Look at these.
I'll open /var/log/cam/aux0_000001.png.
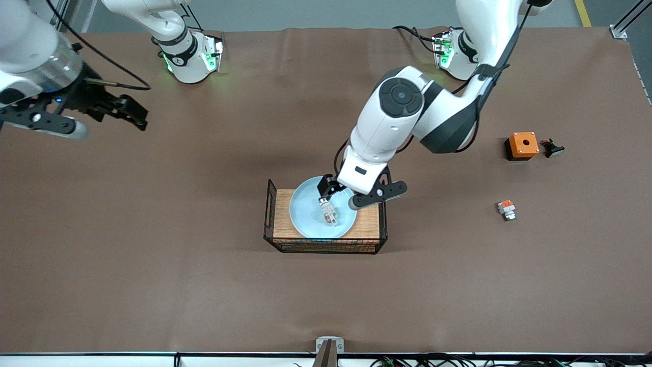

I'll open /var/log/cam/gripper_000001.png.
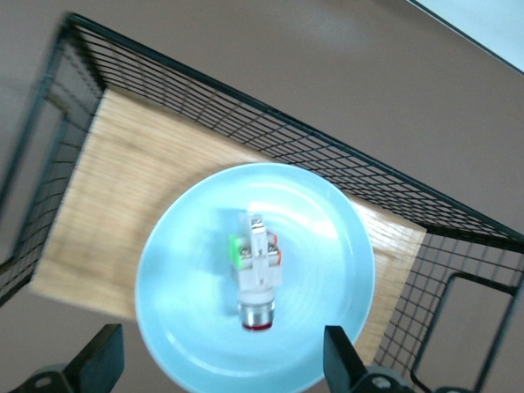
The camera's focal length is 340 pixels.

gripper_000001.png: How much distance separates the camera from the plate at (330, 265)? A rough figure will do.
about 28 cm
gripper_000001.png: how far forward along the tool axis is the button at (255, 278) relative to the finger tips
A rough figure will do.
about 6 cm
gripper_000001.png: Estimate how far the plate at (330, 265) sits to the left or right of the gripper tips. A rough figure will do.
right: 8 cm
